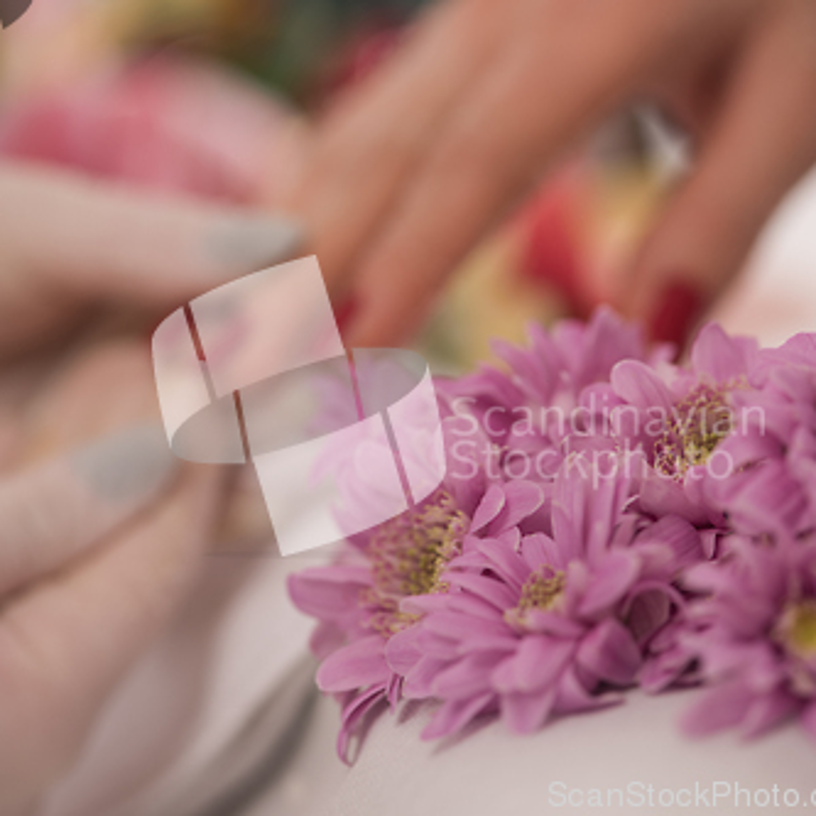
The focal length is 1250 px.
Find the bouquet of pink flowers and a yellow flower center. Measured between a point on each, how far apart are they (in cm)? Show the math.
Bouquet of pink flowers: pixel (677, 542), depth ≈ 24.5 cm
Yellow flower center: pixel (692, 432), depth ≈ 26.4 cm
Gap in the image plane ≈ 2.2 cm
Depth gap = 26.4 − 24.5 = 1.9 cm
Distance = √(gap in the image plane² + depth gap²) = √(2.2² + 1.9²) = 2.9 cm
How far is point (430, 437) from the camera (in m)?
0.28
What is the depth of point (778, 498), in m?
0.23
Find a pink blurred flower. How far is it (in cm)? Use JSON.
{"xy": [395, 581], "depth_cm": 28.2}
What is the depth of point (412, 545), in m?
0.28
